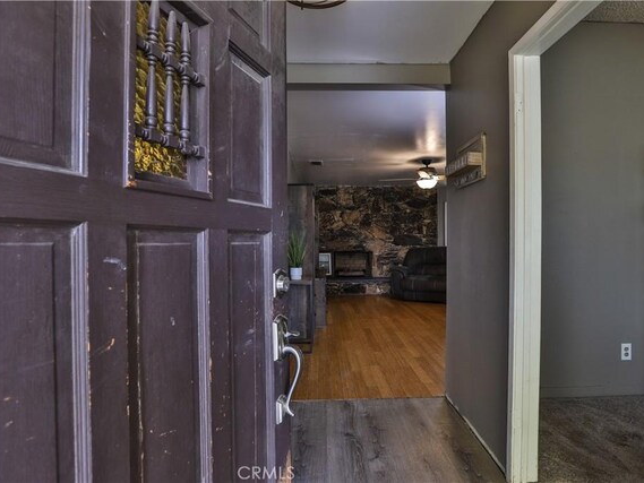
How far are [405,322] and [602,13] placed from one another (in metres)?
3.86

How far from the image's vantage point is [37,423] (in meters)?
0.39

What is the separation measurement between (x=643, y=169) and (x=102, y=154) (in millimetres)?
3267

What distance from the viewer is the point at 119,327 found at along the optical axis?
48 cm

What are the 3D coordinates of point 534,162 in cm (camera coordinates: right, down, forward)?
(89, -33, 156)

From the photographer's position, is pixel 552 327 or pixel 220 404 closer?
pixel 220 404

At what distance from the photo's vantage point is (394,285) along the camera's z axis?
299 inches

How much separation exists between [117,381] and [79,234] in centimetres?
19

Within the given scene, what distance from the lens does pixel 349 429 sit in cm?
217

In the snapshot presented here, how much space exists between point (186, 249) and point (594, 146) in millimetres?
2924

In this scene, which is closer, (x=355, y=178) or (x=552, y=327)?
(x=552, y=327)

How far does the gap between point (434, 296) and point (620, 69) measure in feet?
15.7

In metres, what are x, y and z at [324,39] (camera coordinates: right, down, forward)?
(0.01, -1.16, 2.18)

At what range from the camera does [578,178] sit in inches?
99.9

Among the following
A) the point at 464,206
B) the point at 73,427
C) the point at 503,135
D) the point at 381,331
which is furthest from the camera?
the point at 381,331

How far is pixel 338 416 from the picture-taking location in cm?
233

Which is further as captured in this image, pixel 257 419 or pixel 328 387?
pixel 328 387

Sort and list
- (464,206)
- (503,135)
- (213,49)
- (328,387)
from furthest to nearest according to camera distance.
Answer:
(328,387)
(464,206)
(503,135)
(213,49)

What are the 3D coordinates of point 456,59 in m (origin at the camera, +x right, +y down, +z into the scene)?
(0.84, -1.13, 2.34)

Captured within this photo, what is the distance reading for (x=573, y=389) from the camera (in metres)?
2.54

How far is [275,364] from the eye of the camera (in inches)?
33.4

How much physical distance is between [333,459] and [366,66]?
7.61 ft

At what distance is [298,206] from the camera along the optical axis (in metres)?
4.91
